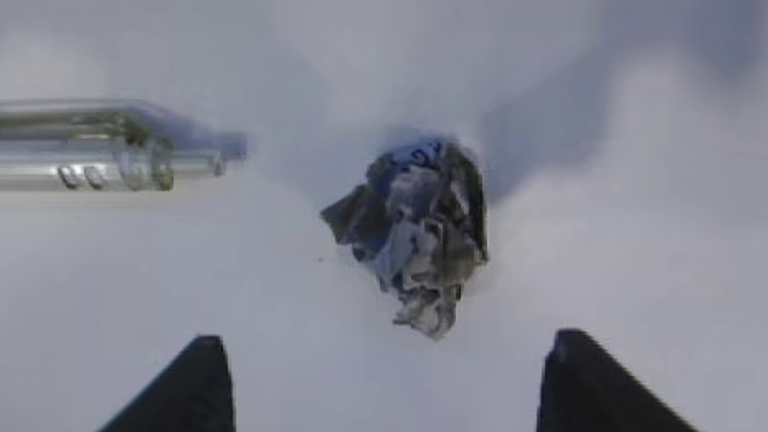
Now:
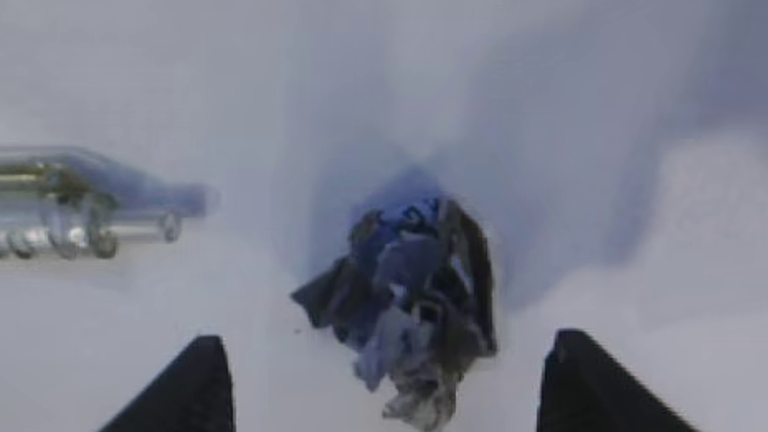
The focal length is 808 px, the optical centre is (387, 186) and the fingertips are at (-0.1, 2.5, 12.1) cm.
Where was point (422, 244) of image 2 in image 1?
[427, 175]
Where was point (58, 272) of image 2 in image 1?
[121, 209]
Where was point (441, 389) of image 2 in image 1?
[442, 300]
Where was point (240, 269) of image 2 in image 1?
[275, 203]
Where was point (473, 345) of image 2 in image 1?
[469, 255]
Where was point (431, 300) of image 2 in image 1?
[435, 219]
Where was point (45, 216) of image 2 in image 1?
[115, 154]
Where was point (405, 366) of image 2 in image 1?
[413, 268]
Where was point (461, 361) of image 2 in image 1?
[460, 268]
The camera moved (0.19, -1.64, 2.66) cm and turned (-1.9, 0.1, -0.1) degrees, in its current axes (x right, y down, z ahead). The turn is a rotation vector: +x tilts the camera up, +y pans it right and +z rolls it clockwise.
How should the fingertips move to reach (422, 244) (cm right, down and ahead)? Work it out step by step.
In image 1: (427, 175)
Lens distortion: small
Corrected for the turn = (427, 175) rotated by (1.9, -0.1, 0.1) degrees = (426, 148)
Parallax in y = 148 - 244 = -96 px
Pixels from centre = 148 - 186 = -38 px
Depth = (focal length * move down - pixels from centre * move ahead) / parallax = (808 * (-1.64) - (-38) * 2.66) / (-96) = (-1325.12 - (-101.08)) / (-96) = -1224.04 / (-96) = 12.8 cm
Right of the camera = (x - centre x) * depth / focal length = (422 - 387) * 12.8 / 808 = 0.6 cm
Down from the camera = (y - centre y) * depth / focal length = (244 - 186) * 12.8 / 808 = 0.9 cm
From the fingertips = (right, down, depth) - fingertips = (0.6, 0.9, 12.8) - (-0.1, 2.5, 12.1) = (0.7, -1.6, 0.7) cm
If I closed now, would that point be between the fingertips? maybe
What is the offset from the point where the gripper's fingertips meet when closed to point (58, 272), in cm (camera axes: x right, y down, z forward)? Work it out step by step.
In image 1: (121, 209)
Lens distortion: small
Corrected for the turn = (121, 209) rotated by (1.9, -0.1, 0.1) degrees = (120, 182)
Parallax in y = 182 - 272 = -90 px
Pixels from centre = 182 - 186 = -4 px
Depth = (focal length * move down - pixels from centre * move ahead) / parallax = (808 * (-1.64) - (-4) * 2.66) / (-90) = (-1325.12 - (-10.64)) / (-90) = -1314.48 / (-90) = 14.6 cm
Right of the camera = (x - centre x) * depth / focal length = (58 - 387) * 14.6 / 808 = -5.9 cm
Down from the camera = (y - centre y) * depth / focal length = (272 - 186) * 14.6 / 808 = 1.6 cm
From the fingertips = (right, down, depth) - fingertips = (-5.9, 1.6, 14.6) - (-0.1, 2.5, 12.1) = (-5.8, -0.9, 2.5) cm
If I closed now, would that point be between the fingertips? no
